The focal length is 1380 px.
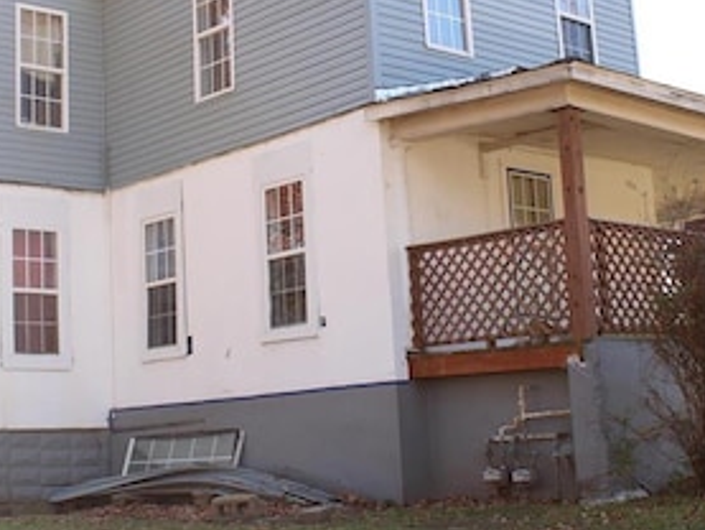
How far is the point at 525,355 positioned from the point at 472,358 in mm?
638

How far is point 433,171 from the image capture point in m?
15.1

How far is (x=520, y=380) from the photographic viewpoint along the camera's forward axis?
45.3 feet

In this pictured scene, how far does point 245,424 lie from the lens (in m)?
16.1

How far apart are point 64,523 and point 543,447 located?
5115 millimetres

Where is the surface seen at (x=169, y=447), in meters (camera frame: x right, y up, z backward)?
(-2.27, -2.25, -17.23)

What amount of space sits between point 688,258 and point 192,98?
24.5ft

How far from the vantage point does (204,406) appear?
1670 centimetres

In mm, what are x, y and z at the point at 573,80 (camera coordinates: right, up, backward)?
(2074, 1731, -12910)

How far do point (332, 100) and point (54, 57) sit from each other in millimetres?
4998

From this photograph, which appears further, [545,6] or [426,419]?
[545,6]

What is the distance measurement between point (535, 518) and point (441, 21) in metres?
6.31

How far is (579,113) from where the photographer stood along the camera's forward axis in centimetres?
1340

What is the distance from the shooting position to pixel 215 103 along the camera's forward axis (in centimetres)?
1688

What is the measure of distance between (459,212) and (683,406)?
3.33 metres

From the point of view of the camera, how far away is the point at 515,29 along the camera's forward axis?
56.0 feet

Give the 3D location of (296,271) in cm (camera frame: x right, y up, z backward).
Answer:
(-64, -7, -1565)

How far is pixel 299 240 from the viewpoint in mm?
15571

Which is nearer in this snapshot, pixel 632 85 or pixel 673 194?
pixel 632 85

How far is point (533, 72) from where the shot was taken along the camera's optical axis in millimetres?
13023

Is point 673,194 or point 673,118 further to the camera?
point 673,194
